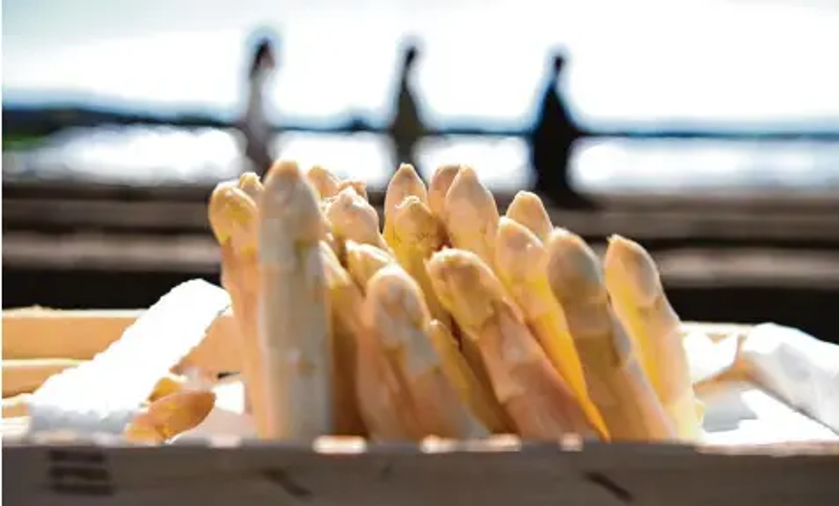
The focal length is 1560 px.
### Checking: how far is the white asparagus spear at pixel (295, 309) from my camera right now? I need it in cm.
Somewhere near 54.9 centimetres.

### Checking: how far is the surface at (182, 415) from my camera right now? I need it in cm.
Somewhere near 66.8 centimetres.

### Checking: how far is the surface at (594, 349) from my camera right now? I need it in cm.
Somewhere near 56.0 centimetres.

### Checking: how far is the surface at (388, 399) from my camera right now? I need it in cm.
Somewhere near 55.7 centimetres.

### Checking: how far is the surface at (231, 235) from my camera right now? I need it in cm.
Somewhere near 61.5 centimetres.

